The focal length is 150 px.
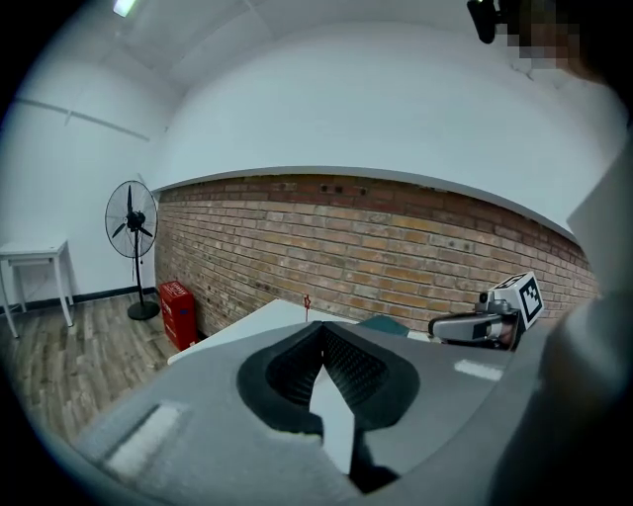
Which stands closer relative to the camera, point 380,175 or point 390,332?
point 390,332

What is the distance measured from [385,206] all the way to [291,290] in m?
0.631

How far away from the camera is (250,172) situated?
73.0 centimetres

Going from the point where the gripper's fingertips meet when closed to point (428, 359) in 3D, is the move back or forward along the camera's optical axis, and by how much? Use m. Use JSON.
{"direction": "back", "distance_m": 0.062}

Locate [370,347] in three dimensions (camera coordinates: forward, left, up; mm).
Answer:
(65, -27, -48)

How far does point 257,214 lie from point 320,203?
1.285 ft

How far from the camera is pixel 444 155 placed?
42.4 centimetres

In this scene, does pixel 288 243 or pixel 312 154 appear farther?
pixel 288 243

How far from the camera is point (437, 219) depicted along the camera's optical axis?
1.832 ft

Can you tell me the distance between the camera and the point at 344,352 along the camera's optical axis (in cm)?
7.5

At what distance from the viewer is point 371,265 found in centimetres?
65.6

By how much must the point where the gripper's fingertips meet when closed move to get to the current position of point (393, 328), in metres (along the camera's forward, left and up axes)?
(0.403, -0.290, -0.252)

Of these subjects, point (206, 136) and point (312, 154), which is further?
point (206, 136)

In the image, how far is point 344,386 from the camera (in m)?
0.071

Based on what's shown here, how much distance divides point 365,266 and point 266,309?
0.509 meters

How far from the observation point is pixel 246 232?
2.847 ft

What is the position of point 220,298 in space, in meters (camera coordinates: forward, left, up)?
(0.979, 0.732, -0.358)

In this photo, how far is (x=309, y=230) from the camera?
74.3 centimetres

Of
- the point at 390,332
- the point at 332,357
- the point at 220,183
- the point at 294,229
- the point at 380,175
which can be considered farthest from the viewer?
the point at 220,183

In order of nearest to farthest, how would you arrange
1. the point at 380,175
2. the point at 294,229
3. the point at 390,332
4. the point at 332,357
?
1. the point at 332,357
2. the point at 390,332
3. the point at 380,175
4. the point at 294,229

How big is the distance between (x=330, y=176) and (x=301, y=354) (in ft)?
2.509

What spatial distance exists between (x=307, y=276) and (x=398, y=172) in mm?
620

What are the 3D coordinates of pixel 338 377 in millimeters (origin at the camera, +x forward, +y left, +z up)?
(77, -13, -79)

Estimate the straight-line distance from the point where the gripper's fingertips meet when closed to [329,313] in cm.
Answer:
66.7

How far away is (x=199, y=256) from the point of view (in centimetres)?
104.6

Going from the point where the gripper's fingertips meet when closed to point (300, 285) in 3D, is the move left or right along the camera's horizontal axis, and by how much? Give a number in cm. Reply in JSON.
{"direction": "left", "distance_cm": 9.8}
